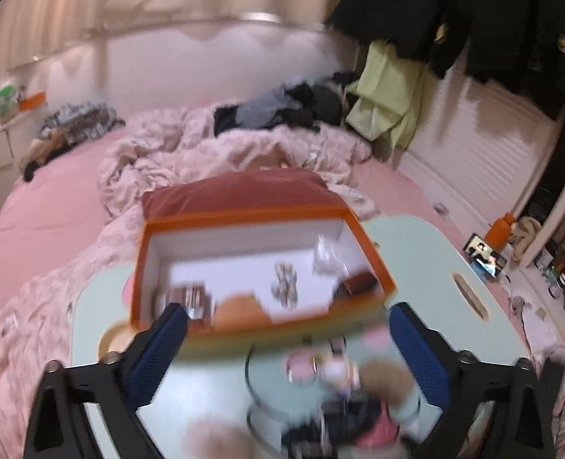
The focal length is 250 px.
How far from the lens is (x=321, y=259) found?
0.306 metres

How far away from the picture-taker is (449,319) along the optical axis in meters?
0.255

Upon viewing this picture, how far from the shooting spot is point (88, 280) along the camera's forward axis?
1.022 ft

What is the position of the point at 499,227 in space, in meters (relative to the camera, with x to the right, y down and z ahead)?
(0.680, -0.010, 0.552)

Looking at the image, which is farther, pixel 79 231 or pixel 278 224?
pixel 79 231

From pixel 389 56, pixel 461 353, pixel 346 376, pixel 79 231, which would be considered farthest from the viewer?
pixel 389 56

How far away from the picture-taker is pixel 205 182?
0.405 metres

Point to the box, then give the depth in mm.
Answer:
[260,266], 295 mm

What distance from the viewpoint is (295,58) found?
1.115 meters

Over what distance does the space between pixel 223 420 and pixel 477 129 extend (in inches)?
40.71

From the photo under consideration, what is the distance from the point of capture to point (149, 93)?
1.005 m

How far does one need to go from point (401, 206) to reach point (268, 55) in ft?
3.342

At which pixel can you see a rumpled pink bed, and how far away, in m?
[208, 154], 0.592 m

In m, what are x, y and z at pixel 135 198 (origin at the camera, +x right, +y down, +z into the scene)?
(-0.320, -0.069, 0.468)

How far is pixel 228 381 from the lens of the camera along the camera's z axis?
19.5 centimetres

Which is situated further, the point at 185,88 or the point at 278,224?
the point at 185,88

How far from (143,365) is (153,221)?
0.206m

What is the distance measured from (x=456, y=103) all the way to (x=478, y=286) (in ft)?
2.570

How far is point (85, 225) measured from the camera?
51.8 centimetres
